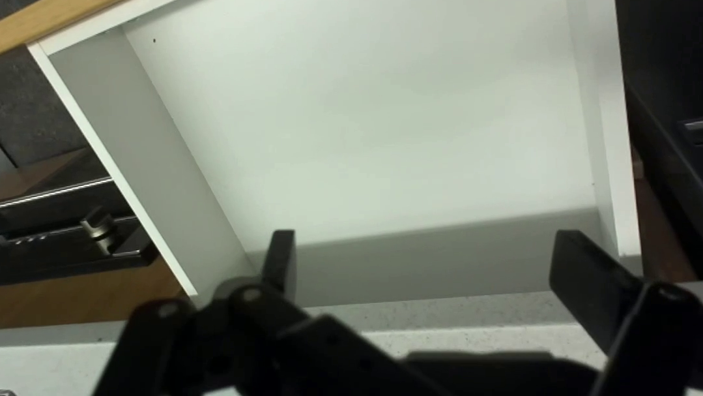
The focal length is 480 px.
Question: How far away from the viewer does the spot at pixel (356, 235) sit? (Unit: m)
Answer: Estimated at 0.511 meters.

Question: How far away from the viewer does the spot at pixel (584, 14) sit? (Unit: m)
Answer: Estimated at 0.277 meters.

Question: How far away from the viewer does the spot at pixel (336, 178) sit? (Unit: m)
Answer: Estimated at 0.480 meters.

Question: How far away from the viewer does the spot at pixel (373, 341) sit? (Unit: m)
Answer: Estimated at 0.343 meters.

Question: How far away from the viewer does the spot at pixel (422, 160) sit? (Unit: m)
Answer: Estimated at 0.447 meters.

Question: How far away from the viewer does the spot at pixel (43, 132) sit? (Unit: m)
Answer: Estimated at 1.524 meters.

